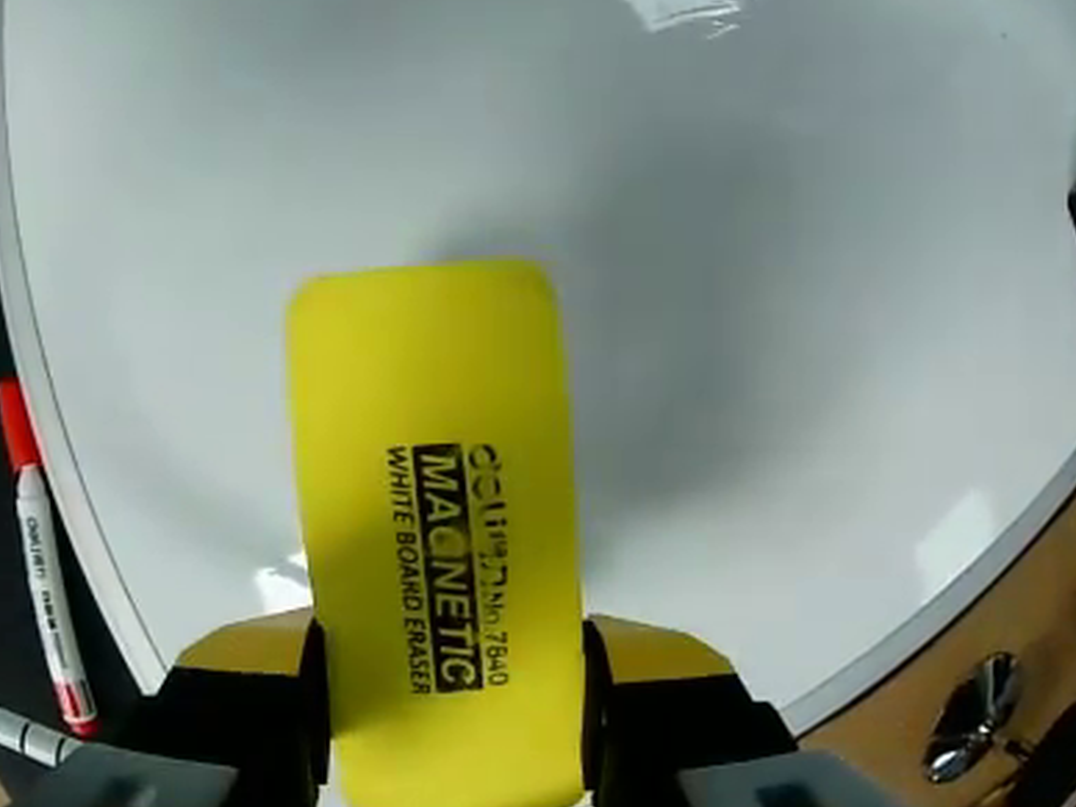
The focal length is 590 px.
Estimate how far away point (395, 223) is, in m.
0.185
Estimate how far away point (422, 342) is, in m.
0.099
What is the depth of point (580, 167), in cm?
18.3
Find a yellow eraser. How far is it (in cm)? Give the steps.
Pixel: (425, 370)
Edges: (306, 552), (574, 534)
Size in the image = √((574 − 306)² + (552 − 534)²) = 269 px
Actual size ≈ 4.6 cm
Distance = focal length × actual size ÷ size in the image = 590 × 4.6 ÷ 269 = 10.1 cm
